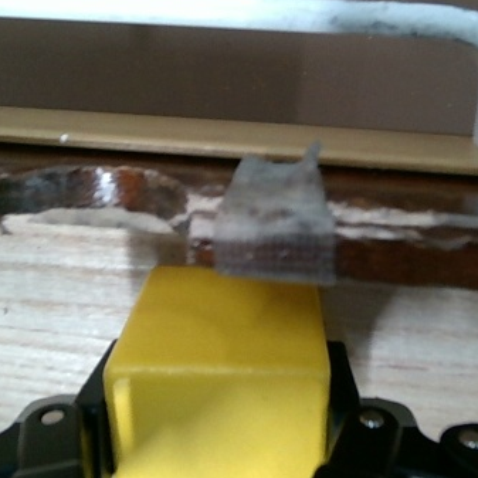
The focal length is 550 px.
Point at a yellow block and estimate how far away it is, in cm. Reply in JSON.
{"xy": [217, 373], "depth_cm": 11.5}
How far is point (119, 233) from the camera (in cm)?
16.4
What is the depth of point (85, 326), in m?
0.18
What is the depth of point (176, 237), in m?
0.16
